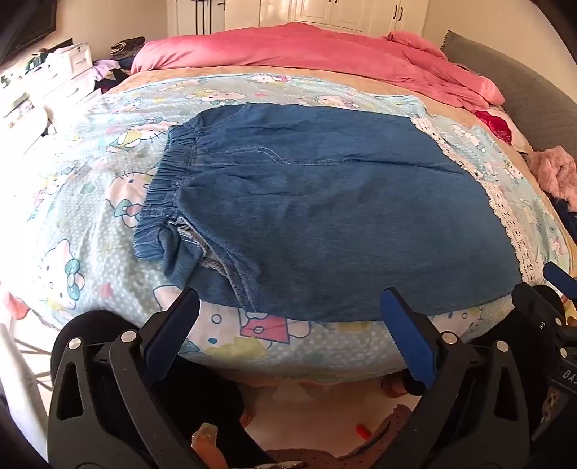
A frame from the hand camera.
Camera distance of the surface at <119, 166> in mm? Roughly is fine. Answer in JSON.
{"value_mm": 223}
Is the surface at <315, 86> or is the surface at <353, 147> the farther one from the camera? Answer in JSON.
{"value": "surface at <315, 86>"}
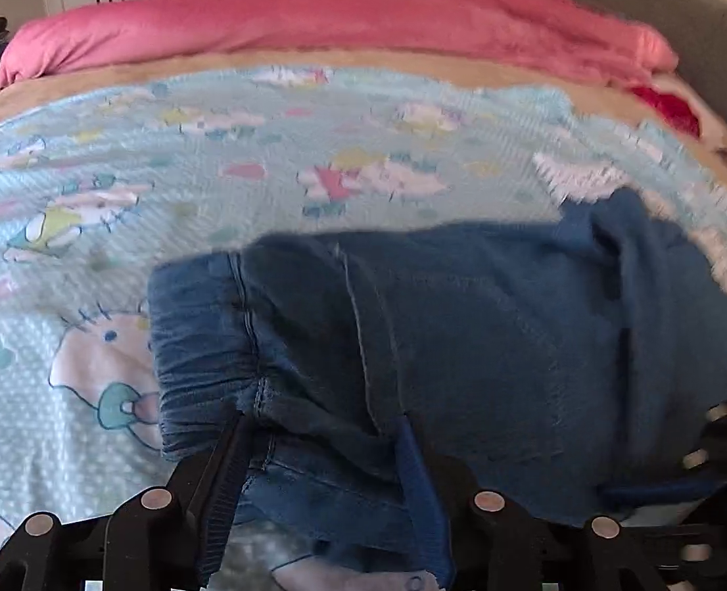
Camera distance of the surface at <427, 371> in mm? Roughly is fine. Answer in JSON.
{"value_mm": 157}
Is the surface at <453, 258> or is the surface at <495, 380> the farther one from the camera? Answer in JSON.
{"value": "surface at <453, 258>"}
